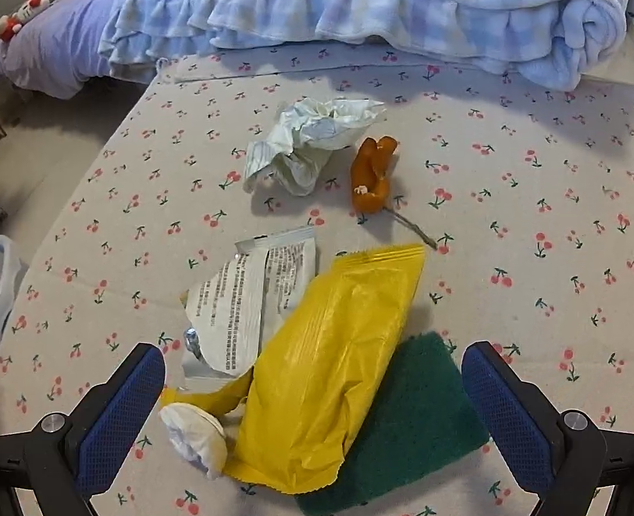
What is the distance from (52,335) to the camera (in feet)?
0.68

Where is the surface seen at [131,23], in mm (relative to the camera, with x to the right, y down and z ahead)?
(-255, -318, 363)

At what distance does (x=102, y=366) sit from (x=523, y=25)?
40.5cm

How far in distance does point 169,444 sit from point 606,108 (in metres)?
0.47

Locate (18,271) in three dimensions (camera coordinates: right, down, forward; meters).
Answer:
(-0.275, 0.015, 0.246)

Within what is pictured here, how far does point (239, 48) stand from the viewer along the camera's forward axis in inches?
13.39

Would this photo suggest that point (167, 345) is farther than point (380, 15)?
No

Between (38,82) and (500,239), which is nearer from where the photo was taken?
(500,239)

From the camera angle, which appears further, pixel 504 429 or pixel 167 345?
pixel 167 345

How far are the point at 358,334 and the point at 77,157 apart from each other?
1.06 meters

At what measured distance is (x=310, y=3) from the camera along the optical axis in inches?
10.68

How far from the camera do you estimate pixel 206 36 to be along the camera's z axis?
0.36 meters

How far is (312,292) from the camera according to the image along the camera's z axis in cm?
17.2

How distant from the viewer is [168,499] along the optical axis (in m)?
0.15

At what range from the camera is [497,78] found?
287 millimetres

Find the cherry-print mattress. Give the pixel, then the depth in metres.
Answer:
(574, 242), 0.196 metres

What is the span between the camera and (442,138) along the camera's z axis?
25.9cm

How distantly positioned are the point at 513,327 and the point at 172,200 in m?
0.25
